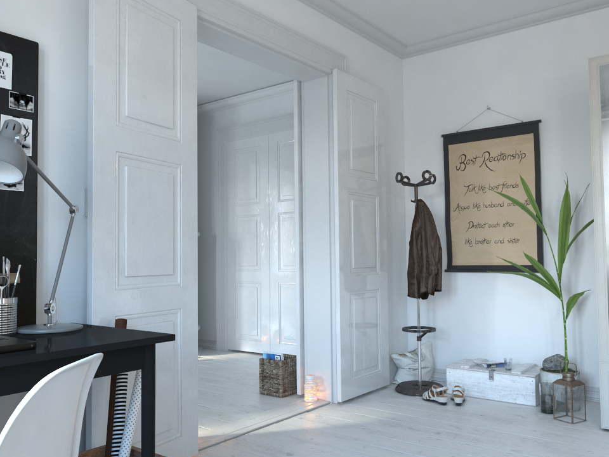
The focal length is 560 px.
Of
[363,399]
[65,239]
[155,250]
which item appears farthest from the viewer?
[363,399]

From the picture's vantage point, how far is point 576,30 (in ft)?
13.4

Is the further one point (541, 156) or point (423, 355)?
point (423, 355)

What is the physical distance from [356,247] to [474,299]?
44.6 inches

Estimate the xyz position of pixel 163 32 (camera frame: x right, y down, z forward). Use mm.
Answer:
(-688, -955, 2757)

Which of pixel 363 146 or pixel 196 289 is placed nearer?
pixel 196 289

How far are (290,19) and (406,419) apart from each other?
268cm

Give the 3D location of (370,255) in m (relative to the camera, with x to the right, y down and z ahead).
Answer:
(0.50, 0.20, 4.24)

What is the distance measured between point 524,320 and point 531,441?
1.34 metres

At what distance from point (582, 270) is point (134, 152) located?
10.4 ft

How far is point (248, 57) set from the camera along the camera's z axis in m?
3.65

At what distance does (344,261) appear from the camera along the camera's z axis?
3.96m

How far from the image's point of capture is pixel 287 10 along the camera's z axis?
371cm

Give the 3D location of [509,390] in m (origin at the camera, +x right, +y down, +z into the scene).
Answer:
(1.42, 1.11, 3.86)

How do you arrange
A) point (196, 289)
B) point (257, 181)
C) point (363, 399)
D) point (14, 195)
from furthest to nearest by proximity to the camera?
point (257, 181) > point (363, 399) > point (196, 289) > point (14, 195)

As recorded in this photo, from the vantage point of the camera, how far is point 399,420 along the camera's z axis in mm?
3478

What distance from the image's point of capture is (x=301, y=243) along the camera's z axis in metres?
4.16

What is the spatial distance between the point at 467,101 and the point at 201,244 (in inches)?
137

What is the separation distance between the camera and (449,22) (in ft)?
14.3

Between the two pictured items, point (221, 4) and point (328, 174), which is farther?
point (328, 174)

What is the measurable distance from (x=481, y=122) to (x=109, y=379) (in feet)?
11.2

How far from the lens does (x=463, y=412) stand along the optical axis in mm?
3625

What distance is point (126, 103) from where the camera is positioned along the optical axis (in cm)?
254
